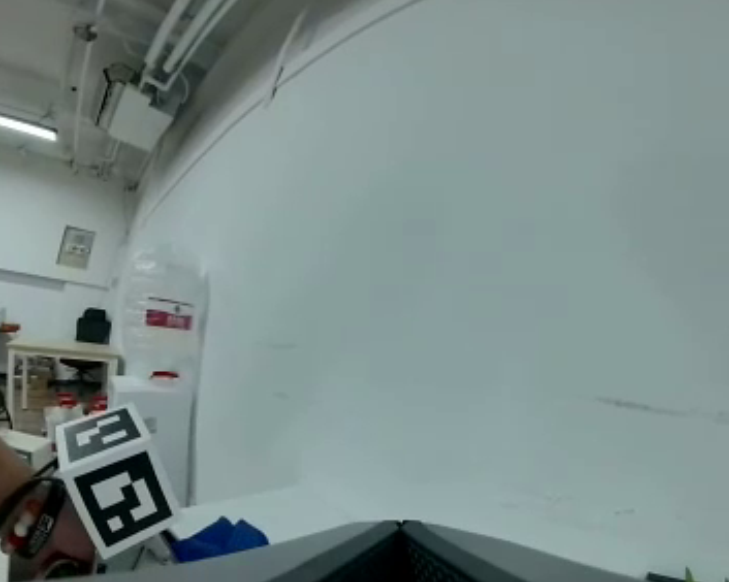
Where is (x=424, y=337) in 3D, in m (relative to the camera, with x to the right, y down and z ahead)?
(0.099, 0.075, 0.508)

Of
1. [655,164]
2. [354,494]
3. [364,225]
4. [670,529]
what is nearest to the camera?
[670,529]

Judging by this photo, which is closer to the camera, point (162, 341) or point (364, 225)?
point (364, 225)

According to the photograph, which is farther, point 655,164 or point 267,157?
point 267,157

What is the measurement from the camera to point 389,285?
589 mm

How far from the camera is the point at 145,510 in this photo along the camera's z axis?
15.3 centimetres

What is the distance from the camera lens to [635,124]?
0.375m

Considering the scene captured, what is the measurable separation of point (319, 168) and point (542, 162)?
1.906 feet

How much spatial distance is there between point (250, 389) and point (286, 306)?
25.3 centimetres

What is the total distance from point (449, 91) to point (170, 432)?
4.260 ft

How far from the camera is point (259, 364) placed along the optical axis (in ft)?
2.670

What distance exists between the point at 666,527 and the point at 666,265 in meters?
0.335

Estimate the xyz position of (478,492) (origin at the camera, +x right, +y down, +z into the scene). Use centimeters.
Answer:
(16.1, 28.3, 36.3)

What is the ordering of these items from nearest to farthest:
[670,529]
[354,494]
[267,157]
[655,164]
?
[670,529] < [655,164] < [354,494] < [267,157]

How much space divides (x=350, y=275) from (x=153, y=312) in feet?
2.565

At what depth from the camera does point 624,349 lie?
311 millimetres

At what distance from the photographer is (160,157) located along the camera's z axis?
3.360 m

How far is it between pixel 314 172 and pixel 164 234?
1.656 meters

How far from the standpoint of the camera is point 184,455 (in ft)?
3.243

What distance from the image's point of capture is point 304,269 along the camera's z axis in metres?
0.777

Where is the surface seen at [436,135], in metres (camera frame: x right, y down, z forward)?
(0.137, -0.320, 0.623)

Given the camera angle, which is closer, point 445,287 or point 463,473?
point 463,473

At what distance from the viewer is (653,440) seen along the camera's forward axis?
0.250 metres
